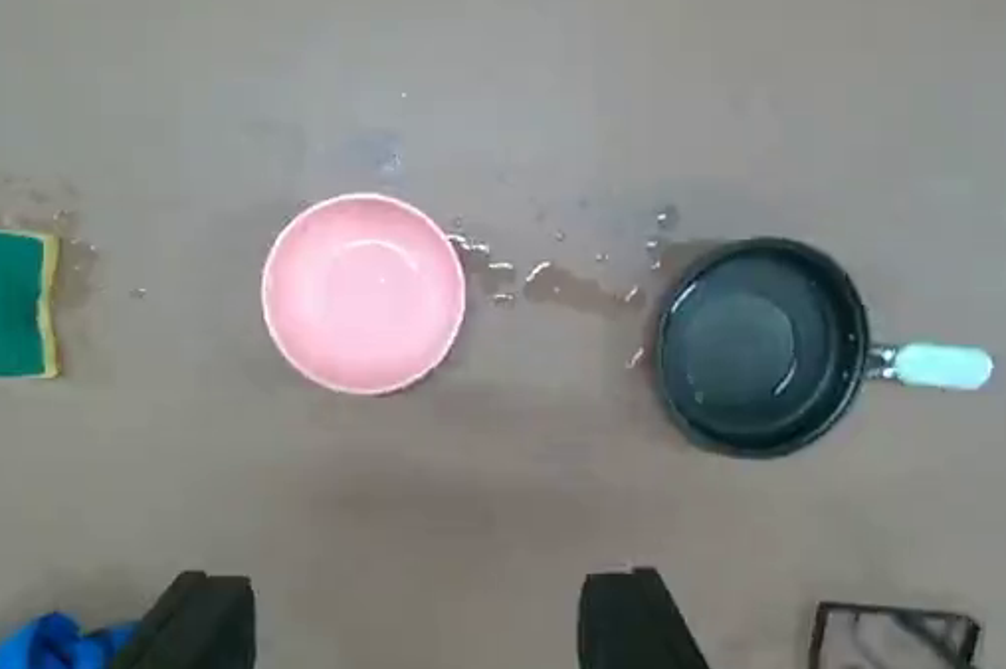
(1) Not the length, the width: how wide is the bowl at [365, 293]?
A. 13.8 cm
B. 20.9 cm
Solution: A
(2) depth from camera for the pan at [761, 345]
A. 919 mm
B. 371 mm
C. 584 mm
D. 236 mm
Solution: C
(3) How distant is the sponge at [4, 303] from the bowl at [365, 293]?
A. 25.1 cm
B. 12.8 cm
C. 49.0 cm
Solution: A
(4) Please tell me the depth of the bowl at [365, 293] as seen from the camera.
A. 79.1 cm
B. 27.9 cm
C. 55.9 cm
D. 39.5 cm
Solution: C
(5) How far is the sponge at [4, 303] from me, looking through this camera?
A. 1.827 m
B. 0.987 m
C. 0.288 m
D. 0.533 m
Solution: D
